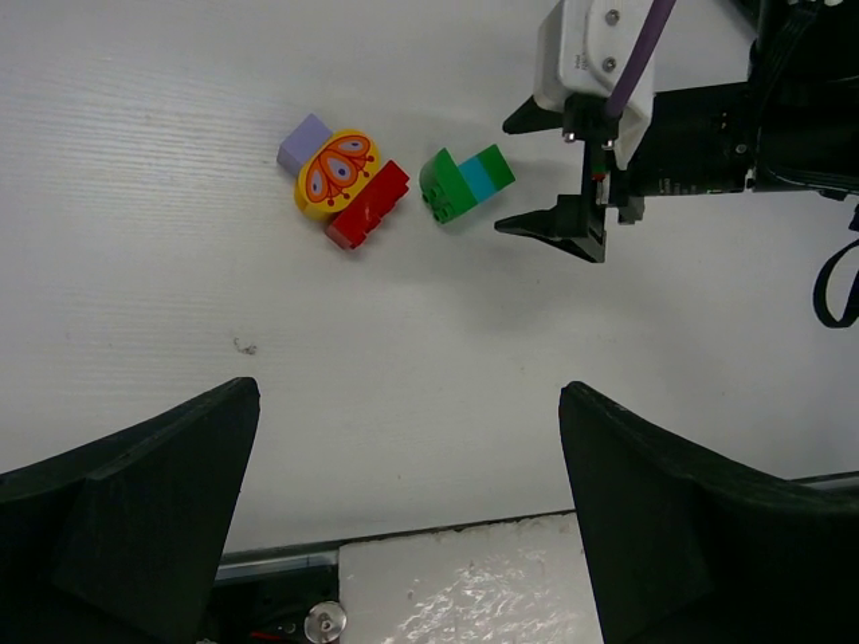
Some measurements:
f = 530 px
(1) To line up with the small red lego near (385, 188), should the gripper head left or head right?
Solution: left
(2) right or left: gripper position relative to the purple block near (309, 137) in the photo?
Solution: right
